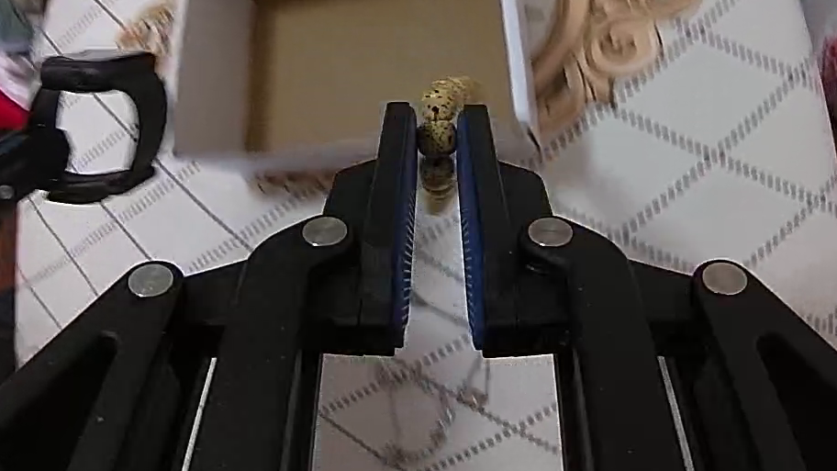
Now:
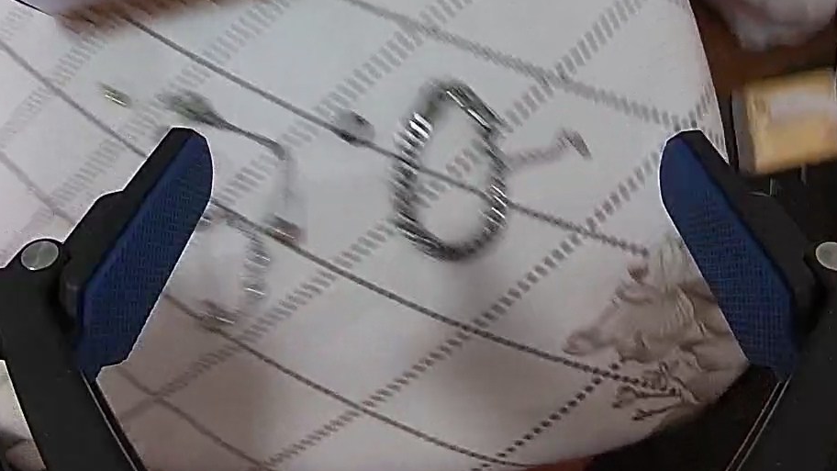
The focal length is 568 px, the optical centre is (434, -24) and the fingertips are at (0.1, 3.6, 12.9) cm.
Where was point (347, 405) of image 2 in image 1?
out of view
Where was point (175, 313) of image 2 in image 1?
[359, 450]
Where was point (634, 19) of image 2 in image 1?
[799, 234]
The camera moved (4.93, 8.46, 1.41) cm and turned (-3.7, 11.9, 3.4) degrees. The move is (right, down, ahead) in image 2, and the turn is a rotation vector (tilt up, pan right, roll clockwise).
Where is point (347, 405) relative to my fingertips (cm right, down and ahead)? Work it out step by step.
Match in image 1: out of view, so can't triangulate
Depth by eye ≈ 19.6 cm
Right of the camera ≈ -3.9 cm
Down from the camera ≈ 19.0 cm
Offset = (right, down, depth) - fingertips = (-3.9, 19.0, 19.6) - (0.1, 3.6, 12.9) = (-4.0, 15.4, 6.7) cm
Would closing now pinch that exact spot? no
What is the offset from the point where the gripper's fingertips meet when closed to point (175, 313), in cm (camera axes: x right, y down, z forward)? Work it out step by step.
Match in image 1: (359, 450)
Lens distortion: too large to triangulate
Depth by eye ≈ 21.6 cm
Right of the camera ≈ -12.4 cm
Down from the camera ≈ 16.2 cm
Offset = (right, down, depth) - fingertips = (-12.4, 16.2, 21.6) - (0.1, 3.6, 12.9) = (-12.5, 12.6, 8.7) cm
Would closing now pinch that exact spot? no
